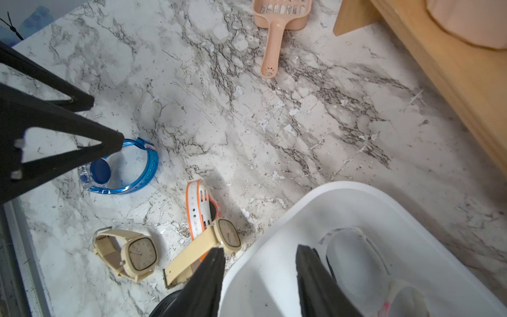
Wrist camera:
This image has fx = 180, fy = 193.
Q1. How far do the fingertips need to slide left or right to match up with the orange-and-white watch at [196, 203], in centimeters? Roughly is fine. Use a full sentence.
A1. The horizontal offset in the image from the tool tip to the orange-and-white watch at [196, 203] is 6 centimeters to the left.

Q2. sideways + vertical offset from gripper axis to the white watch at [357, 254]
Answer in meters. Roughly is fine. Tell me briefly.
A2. You'd move 0.10 meters to the right and 0.07 meters down.

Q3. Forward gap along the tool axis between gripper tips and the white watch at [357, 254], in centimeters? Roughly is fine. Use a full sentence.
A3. The remaining forward travel before the fingers are even with the white watch at [357, 254] is 5 centimeters.

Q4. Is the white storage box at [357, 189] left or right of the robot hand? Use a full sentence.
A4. The white storage box at [357, 189] is positioned to the gripper's right.

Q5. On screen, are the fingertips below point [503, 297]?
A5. No.

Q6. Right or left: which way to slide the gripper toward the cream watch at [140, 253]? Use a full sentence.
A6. To reach the cream watch at [140, 253], the hand has to go left.

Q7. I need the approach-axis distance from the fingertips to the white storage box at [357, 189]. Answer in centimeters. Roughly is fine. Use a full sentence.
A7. In the pointing direction, the distance still to close between the jaws and the white storage box at [357, 189] is 5 centimeters.

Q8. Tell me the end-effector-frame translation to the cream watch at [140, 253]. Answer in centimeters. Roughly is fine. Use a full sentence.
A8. Shift 12 centimeters to the left, 7 centimeters down and 6 centimeters forward.

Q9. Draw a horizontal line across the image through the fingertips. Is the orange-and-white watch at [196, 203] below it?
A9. No.

